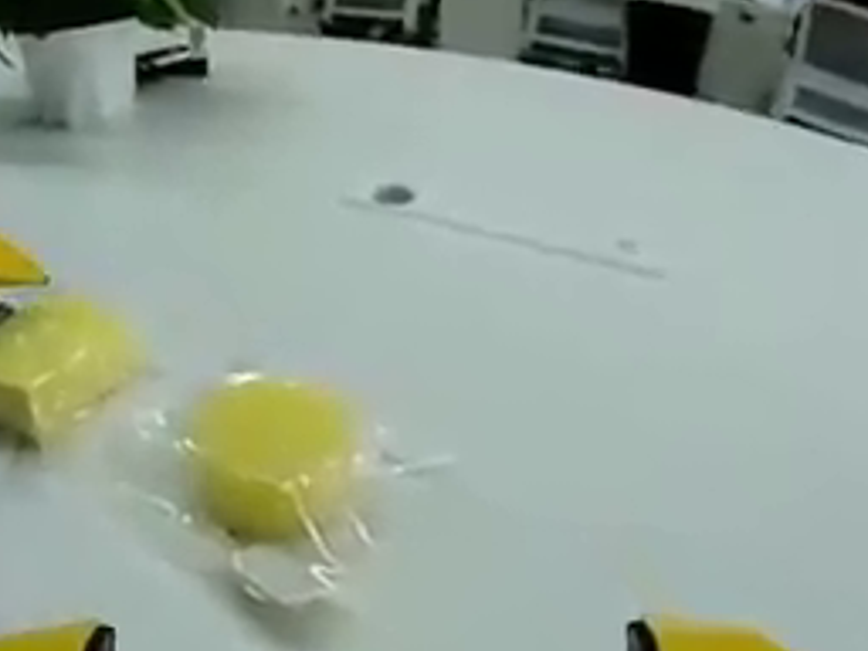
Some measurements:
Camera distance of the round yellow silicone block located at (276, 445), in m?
0.32 meters

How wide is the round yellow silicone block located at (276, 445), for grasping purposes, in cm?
7 centimeters

